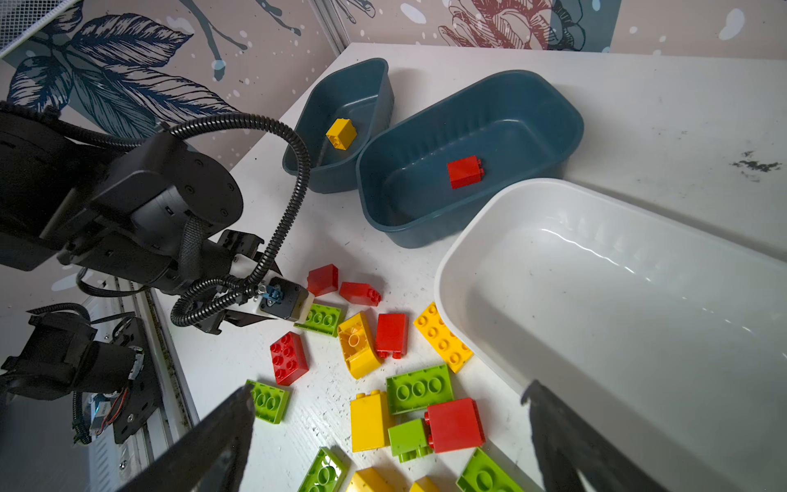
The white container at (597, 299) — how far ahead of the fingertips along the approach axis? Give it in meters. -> 0.138 meters
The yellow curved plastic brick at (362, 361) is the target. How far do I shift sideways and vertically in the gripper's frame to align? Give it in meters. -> 0.030 meters left, then 0.149 meters down
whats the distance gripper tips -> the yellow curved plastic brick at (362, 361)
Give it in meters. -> 0.211 meters
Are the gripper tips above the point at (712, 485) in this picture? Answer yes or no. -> yes
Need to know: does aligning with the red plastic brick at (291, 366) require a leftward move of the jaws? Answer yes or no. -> yes
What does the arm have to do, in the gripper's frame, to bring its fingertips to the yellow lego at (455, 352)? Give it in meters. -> 0.063 meters right, then 0.124 meters down, then 0.132 meters forward
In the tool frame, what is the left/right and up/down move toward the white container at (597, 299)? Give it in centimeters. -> 18.8 centimeters right, then 7.0 centimeters down
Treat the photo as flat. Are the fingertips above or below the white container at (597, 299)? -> below
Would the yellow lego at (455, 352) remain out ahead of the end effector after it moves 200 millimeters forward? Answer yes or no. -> no
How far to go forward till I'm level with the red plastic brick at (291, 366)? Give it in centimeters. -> 16.2 centimeters
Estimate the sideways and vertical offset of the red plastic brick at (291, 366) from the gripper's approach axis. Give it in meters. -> 0.114 meters left, then 0.175 meters down
